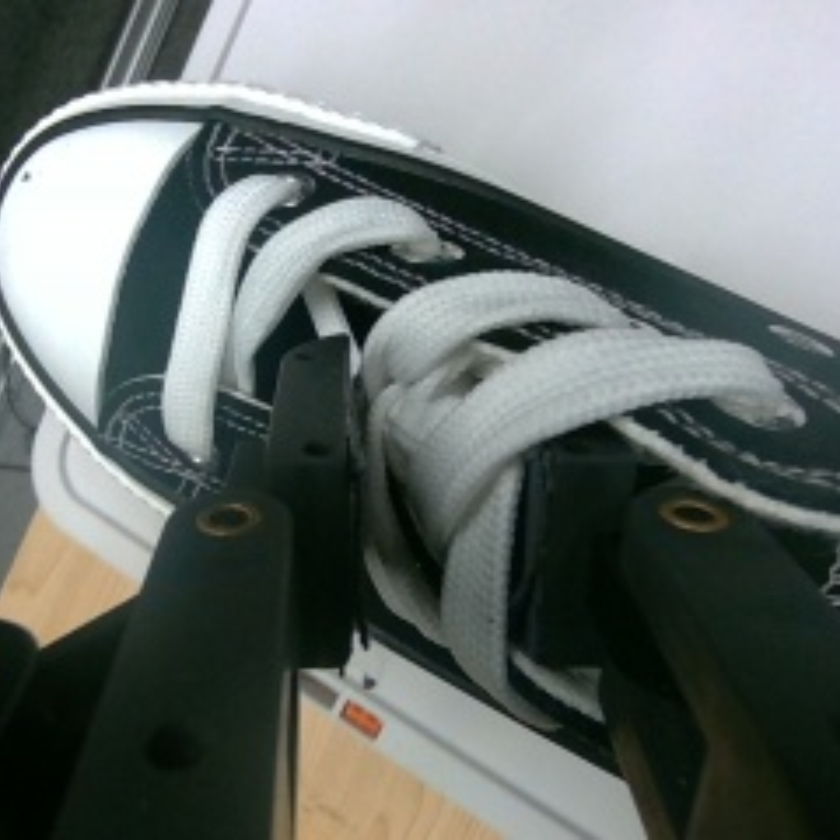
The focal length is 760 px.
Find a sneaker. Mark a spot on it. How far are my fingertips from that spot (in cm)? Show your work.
Where the fingertips would meet: pixel (397, 387), depth ≈ 10.8 cm
Sneaker: pixel (222, 222), depth ≈ 12.1 cm
Forward = object depth − fingertip depth = 12.1 − 10.8 = 1.3 cm
Right of the fingertips ≈ -2.7 cm
Down from the fingertips ≈ -2.7 cm
Total distance = √(forward² + right² + down²) = √(1.3² + (-2.7)² + (-2.7)²) = 4.0 cm
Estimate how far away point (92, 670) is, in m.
0.07
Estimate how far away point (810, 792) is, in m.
0.05
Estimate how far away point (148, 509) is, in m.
0.20
